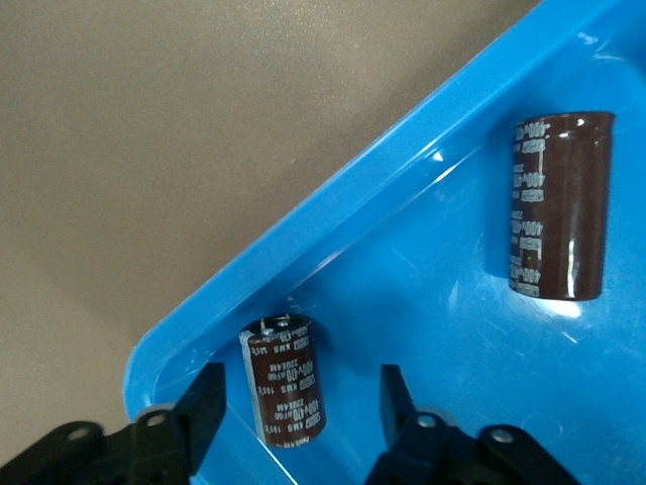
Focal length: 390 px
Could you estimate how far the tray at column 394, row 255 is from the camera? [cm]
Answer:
Roughly 16.2 centimeters
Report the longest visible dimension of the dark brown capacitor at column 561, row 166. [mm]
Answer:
Roughly 60 millimeters
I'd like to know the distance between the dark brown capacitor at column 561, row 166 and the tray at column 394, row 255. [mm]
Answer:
Roughly 67 millimeters
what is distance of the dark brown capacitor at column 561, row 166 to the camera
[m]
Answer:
Roughly 0.126 meters
